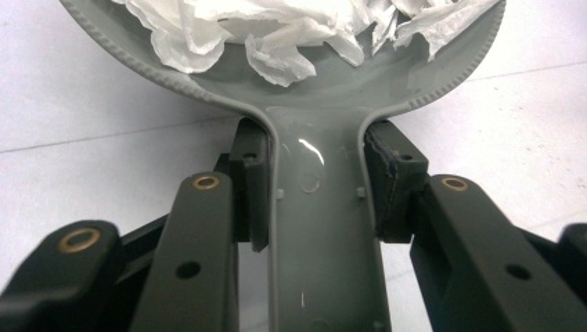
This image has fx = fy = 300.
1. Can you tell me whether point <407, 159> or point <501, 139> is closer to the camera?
Point <407, 159>.
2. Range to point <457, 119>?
7 in.
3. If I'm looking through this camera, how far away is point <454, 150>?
6 in.
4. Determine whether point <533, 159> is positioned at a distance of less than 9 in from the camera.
Yes.
